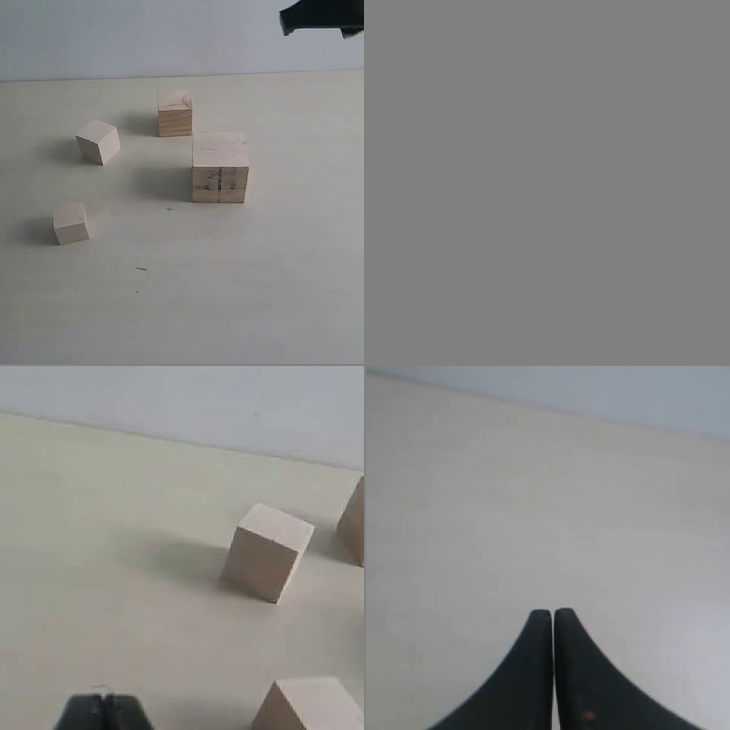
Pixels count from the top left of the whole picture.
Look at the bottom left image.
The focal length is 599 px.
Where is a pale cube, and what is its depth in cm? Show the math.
Position in the image: (270, 549)
Edges: (246, 591), (283, 512)
Size in the image = √((283 - 246)² + (591 - 512)²) = 87 px
True size ≈ 6.8 cm
Distance from the camera = focal length · true size / size in the image = 599 · 6.8 / 87 = 46.8 cm
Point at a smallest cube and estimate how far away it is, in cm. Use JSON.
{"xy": [312, 724], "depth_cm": 31.0}
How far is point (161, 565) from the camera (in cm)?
47.3
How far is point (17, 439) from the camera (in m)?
0.611
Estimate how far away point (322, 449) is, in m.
0.687
